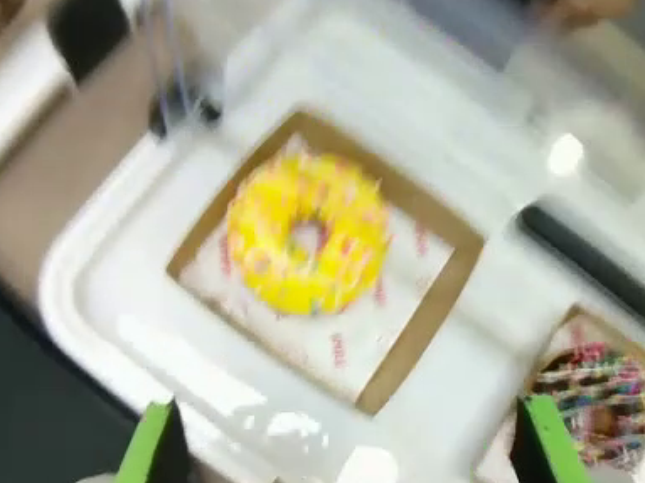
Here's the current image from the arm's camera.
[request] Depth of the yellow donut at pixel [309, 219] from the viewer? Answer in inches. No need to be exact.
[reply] 14 inches
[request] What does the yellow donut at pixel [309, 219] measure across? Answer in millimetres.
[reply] 91 millimetres
